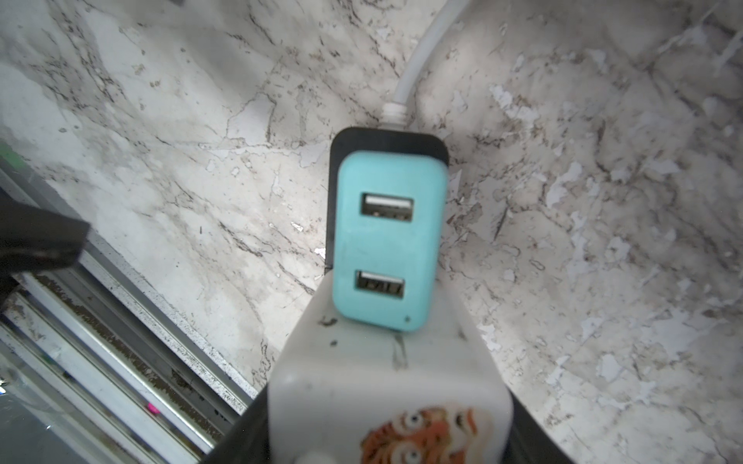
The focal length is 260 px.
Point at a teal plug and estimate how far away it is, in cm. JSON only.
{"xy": [390, 186], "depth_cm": 6.2}
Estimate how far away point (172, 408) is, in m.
0.18
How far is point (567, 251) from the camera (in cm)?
13.7
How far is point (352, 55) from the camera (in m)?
0.13
